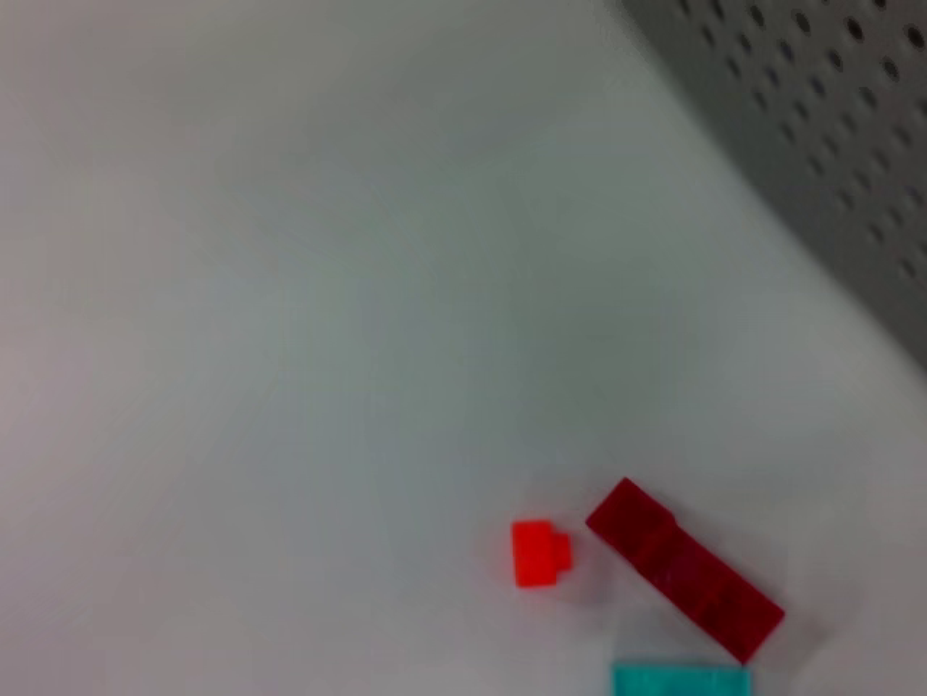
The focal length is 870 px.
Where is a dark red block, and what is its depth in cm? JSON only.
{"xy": [684, 573], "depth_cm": 22.2}
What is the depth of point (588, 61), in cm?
25.8
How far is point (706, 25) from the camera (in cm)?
21.2
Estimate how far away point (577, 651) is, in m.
0.221
